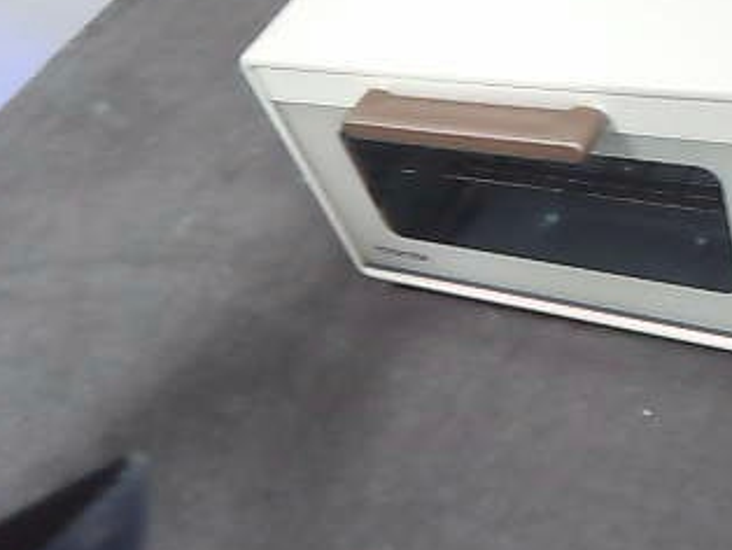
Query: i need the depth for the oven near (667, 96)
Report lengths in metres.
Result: 0.432 metres
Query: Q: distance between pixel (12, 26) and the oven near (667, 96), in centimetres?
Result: 116.0 centimetres
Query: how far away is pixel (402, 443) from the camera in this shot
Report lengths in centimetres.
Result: 61.4 centimetres
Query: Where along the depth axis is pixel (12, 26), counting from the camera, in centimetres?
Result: 140.9 centimetres
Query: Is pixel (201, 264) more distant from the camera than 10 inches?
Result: Yes
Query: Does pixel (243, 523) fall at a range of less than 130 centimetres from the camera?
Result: Yes
